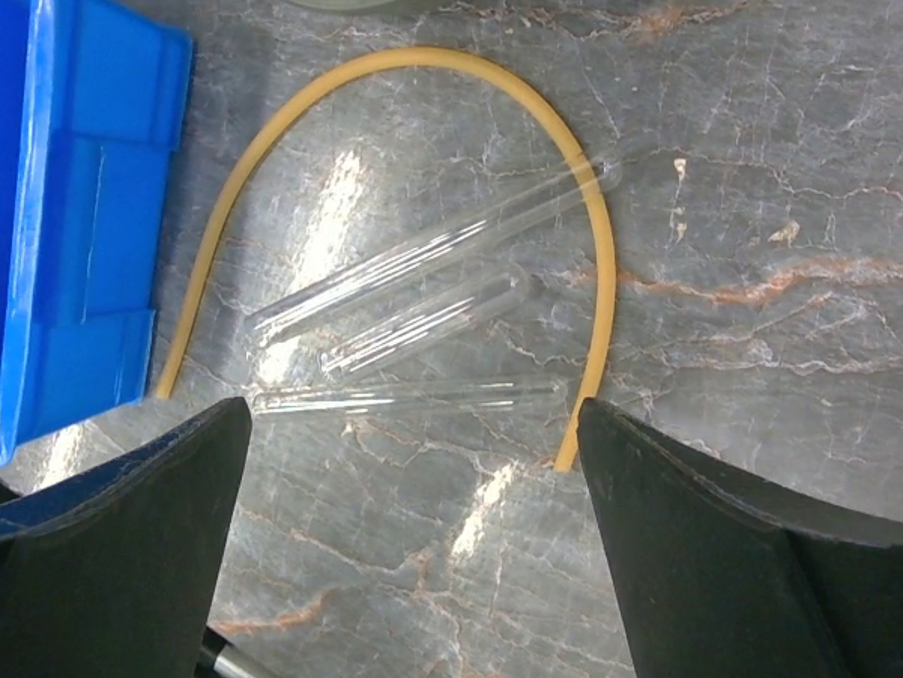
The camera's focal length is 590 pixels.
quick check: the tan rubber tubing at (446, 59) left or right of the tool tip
right

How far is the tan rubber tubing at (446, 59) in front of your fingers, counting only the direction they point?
around 16.6 cm

